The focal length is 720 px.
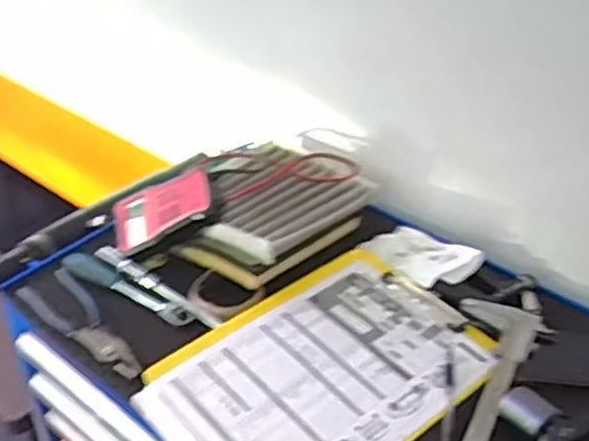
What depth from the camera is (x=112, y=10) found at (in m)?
1.21

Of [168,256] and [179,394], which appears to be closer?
[179,394]

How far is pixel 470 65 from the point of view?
79.4 cm

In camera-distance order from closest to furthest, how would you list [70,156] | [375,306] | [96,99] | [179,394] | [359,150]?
[179,394], [375,306], [359,150], [96,99], [70,156]

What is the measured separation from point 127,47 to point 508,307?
2.517 feet

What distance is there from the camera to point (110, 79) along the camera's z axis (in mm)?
1322

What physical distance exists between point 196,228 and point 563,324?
1.431 feet

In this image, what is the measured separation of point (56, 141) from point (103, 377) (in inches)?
35.38

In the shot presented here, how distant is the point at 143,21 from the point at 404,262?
58.5 cm

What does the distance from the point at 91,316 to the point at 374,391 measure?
0.33 metres

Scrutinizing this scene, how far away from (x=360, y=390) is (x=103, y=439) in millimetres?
329

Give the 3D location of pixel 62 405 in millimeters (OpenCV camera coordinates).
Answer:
(-295, 235, 882)

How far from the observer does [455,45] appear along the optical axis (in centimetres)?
77.0

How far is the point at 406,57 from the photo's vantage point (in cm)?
83.6

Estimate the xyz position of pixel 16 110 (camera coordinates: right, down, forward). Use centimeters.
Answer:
(-61.2, -24.3, 156.5)

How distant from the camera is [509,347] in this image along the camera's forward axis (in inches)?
31.65

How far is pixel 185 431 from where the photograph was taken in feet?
2.27

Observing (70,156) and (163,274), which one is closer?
(163,274)

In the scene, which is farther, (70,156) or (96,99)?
(70,156)

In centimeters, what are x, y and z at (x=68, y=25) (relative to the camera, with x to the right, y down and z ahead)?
(-41.3, -35.5, 131.7)

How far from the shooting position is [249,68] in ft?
3.43

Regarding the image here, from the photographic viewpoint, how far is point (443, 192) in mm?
972

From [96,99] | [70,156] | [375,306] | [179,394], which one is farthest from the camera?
[70,156]
